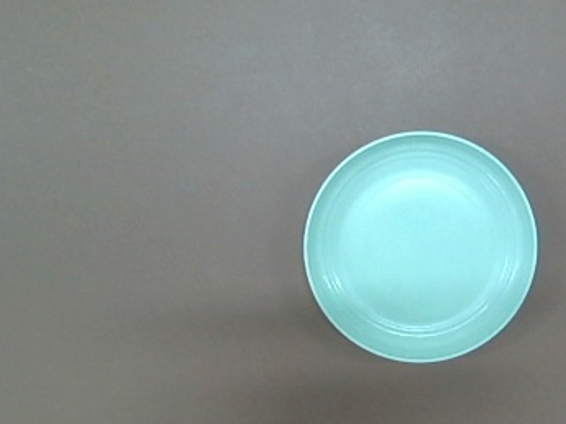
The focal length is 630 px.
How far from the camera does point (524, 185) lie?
531 millimetres

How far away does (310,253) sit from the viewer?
537 mm

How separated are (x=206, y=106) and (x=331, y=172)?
121 millimetres

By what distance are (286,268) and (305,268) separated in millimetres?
17

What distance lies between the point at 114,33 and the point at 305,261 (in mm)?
248

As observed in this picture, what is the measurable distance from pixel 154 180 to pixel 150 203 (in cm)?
2.0

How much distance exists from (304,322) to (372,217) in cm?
11.2

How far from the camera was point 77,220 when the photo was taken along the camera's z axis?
586 millimetres

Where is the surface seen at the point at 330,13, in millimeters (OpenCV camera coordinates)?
(41, -163, 543)

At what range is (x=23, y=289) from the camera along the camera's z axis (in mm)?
598

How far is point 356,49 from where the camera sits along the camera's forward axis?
54.3cm

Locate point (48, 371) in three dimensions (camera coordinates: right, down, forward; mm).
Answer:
(-213, 147, 601)

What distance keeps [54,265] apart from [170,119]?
6.55 inches

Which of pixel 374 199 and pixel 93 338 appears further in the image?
pixel 93 338

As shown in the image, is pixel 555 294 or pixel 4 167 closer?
pixel 555 294

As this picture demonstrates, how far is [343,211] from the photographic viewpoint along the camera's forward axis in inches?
21.57

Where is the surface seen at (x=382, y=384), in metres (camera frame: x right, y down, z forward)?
(0.090, 0.157, 0.560)

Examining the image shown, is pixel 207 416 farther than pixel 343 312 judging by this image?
Yes

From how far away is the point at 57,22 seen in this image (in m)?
0.574

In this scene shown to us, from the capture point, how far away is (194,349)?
0.581 meters

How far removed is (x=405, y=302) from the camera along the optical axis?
1.791ft
